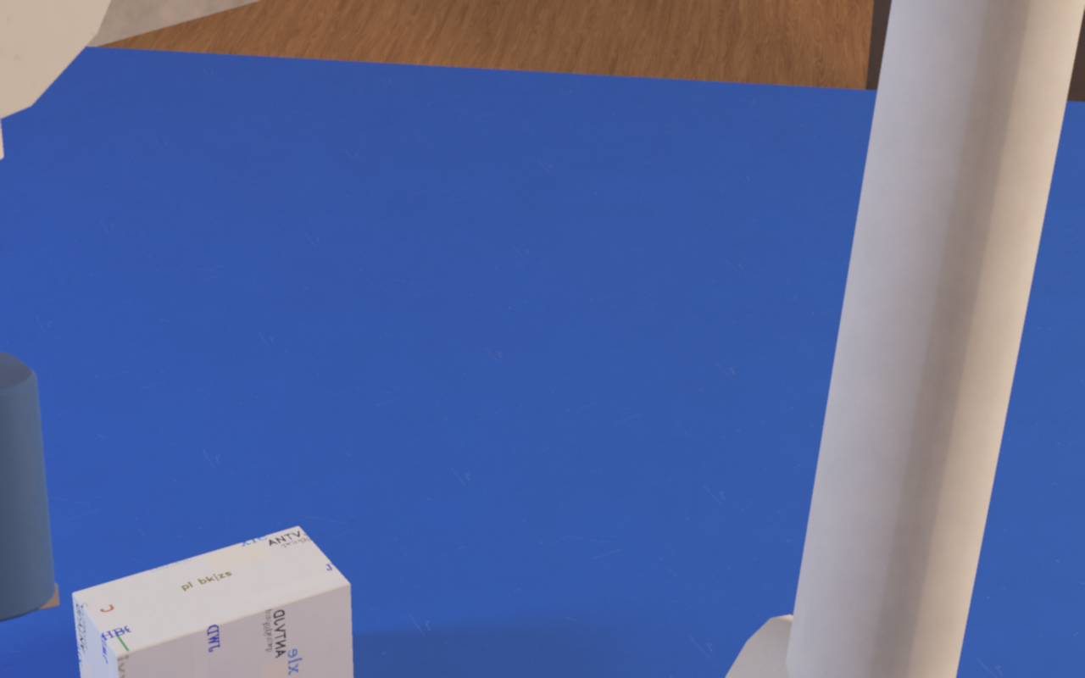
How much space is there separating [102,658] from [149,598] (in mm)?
41

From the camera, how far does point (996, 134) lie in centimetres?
91.7

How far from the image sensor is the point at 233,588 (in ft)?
4.02

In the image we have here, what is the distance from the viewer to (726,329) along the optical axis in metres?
1.66

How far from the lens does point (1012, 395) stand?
1.58 m

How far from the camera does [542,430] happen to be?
5.021ft

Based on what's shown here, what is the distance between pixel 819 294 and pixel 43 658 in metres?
0.68

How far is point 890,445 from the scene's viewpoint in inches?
38.17

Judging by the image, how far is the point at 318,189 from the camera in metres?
1.86

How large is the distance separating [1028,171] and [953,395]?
0.10m

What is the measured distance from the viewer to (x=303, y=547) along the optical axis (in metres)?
1.26

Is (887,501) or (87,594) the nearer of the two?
(887,501)

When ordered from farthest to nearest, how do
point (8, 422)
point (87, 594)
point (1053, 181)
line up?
1. point (1053, 181)
2. point (87, 594)
3. point (8, 422)

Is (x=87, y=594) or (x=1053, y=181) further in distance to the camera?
(x=1053, y=181)

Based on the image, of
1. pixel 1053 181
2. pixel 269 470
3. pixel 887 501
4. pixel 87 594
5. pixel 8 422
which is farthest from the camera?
pixel 1053 181

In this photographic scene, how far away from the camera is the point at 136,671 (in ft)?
3.88

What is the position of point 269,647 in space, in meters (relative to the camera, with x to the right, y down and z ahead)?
(-0.148, 0.167, 1.223)

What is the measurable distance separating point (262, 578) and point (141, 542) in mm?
194

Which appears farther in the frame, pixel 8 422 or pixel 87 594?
pixel 87 594

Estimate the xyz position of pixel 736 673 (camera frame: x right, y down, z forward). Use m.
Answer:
(0.090, 0.155, 1.050)

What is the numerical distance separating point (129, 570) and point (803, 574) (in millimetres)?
510

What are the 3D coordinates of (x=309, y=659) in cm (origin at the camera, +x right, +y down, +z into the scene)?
(-12.8, 17.6, 124.1)

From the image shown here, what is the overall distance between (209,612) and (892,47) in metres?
0.50
